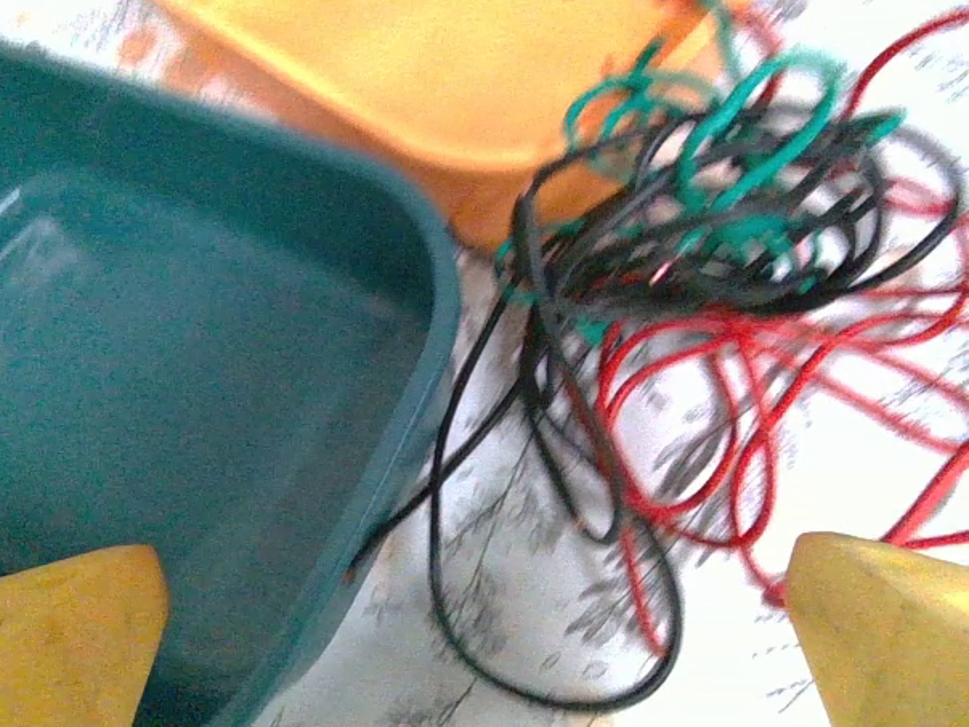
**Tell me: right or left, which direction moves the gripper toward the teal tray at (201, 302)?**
left

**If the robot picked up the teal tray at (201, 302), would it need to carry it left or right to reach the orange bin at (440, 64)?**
right

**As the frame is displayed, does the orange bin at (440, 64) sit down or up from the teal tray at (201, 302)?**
up

